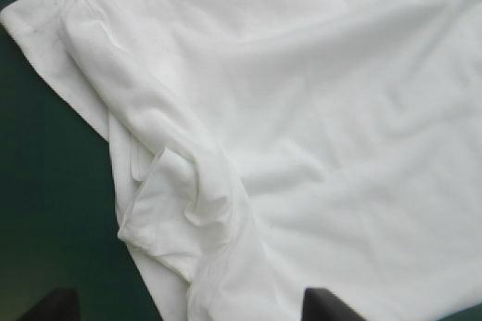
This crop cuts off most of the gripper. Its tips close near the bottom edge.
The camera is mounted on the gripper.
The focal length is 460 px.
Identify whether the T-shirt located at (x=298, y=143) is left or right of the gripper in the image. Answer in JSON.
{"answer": "right"}
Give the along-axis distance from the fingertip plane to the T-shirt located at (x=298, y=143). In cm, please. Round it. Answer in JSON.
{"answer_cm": 20}
